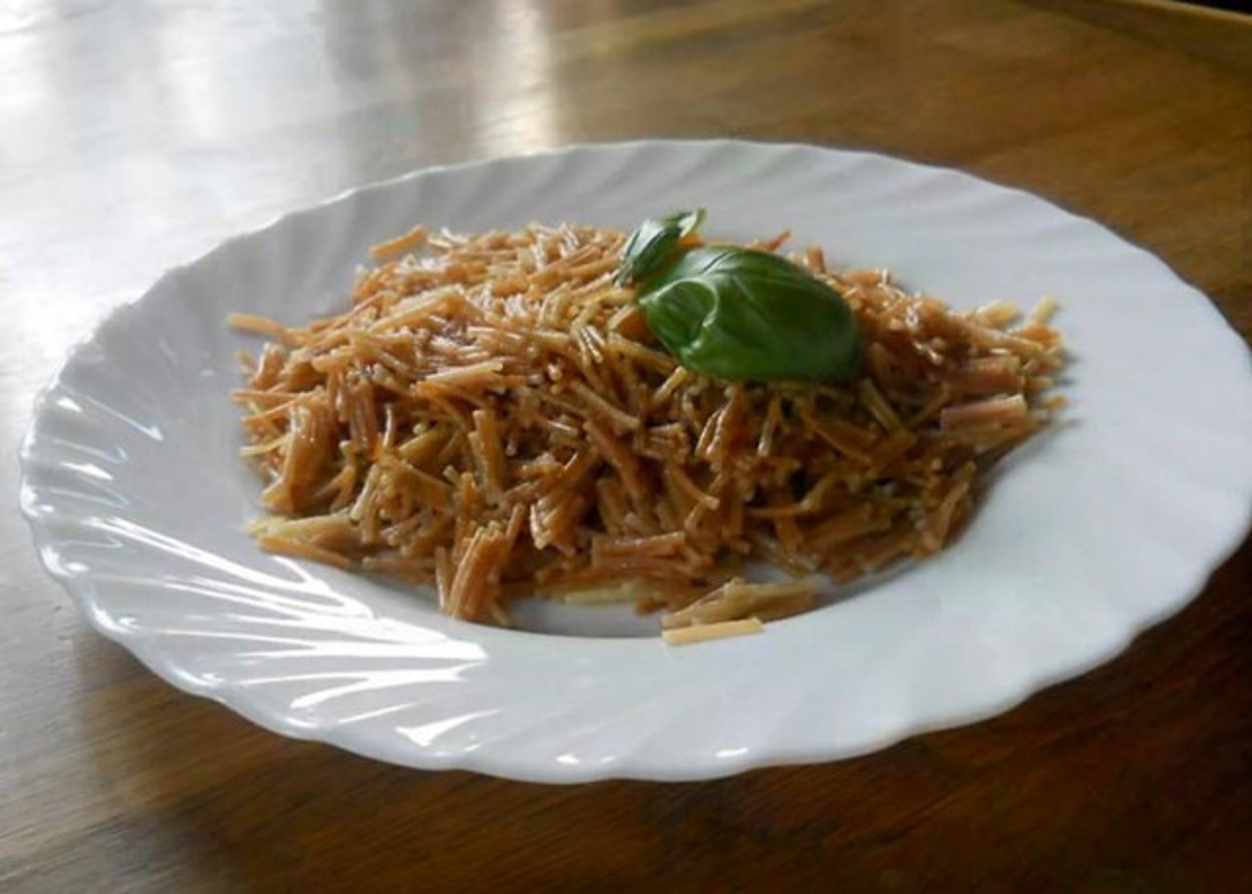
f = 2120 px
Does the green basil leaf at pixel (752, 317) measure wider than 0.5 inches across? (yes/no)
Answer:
yes
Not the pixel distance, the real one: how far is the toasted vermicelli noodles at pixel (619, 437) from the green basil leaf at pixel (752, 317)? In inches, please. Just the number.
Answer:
1.4
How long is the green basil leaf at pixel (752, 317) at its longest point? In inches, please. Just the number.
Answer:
1.6
